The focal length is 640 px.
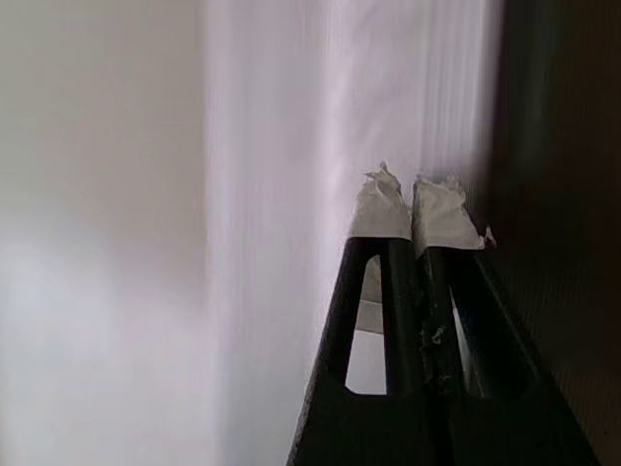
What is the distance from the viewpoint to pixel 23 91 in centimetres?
59.2

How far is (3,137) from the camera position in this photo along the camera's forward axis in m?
0.628

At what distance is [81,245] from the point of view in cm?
59.1

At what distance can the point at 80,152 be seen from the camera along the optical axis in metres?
0.563

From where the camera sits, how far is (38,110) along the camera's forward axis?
1.919ft

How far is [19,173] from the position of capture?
62.5 cm

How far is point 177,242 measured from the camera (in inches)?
20.30
